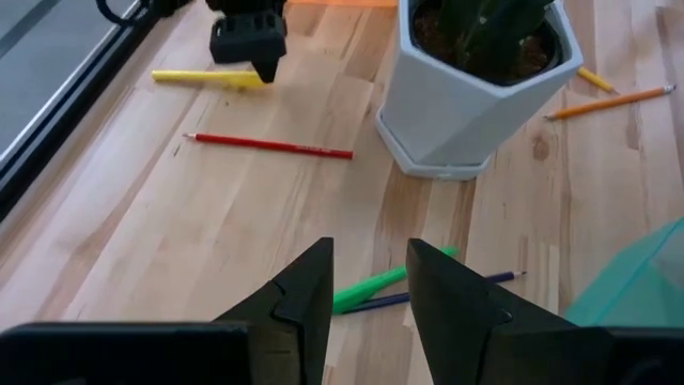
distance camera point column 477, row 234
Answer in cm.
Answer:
About 33.0 cm
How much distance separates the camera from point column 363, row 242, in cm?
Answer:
About 31.8 cm
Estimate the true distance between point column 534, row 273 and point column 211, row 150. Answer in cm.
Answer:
About 33.2 cm
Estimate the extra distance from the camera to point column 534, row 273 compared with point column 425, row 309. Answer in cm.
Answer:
About 22.9 cm
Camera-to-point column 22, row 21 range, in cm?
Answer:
About 156.5 cm
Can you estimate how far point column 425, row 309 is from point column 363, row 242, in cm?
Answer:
About 22.9 cm
